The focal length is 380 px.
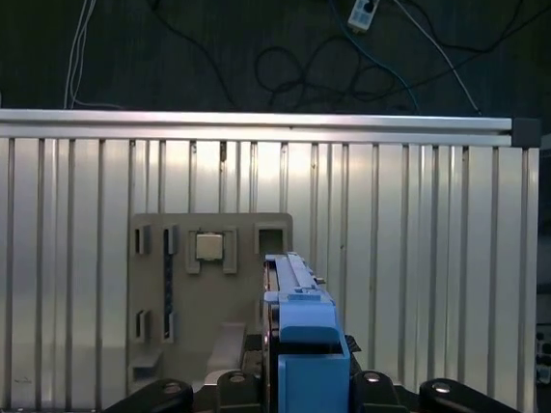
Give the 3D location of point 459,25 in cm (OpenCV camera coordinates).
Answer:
(65.2, -64.1, 134.4)

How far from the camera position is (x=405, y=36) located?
1340 millimetres

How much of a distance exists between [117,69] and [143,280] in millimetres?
1094

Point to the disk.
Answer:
(293, 282)

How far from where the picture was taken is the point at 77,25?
52.64 inches

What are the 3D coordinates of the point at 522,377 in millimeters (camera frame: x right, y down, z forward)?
(327, 227, 504)

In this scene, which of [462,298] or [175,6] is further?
[175,6]

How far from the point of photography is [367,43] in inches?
52.69

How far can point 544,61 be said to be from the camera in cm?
134.8

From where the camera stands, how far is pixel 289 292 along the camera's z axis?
143 mm

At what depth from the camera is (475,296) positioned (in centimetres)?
50.2

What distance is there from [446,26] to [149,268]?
1352 mm

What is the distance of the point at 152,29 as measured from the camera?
133.5 cm

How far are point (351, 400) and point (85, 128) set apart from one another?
0.497 metres

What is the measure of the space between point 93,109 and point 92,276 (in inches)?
40.40

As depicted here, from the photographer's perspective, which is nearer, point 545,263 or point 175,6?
point 545,263

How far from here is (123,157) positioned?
19.63 inches

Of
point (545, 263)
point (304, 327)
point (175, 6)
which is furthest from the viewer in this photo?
point (175, 6)
